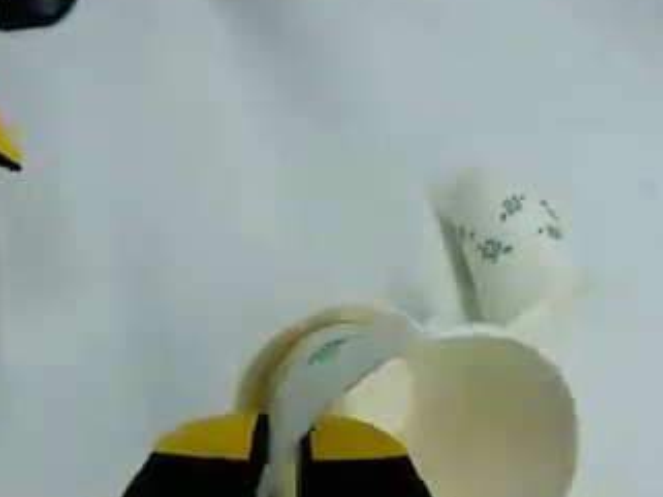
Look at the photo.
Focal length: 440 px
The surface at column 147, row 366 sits 21.6 cm from the camera.
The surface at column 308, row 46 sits 32.2 cm from the camera.
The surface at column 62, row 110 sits 26.9 cm from the camera.
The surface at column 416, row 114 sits 30.9 cm from the camera.
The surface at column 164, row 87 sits 28.7 cm from the camera.
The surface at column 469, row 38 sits 35.7 cm from the camera.
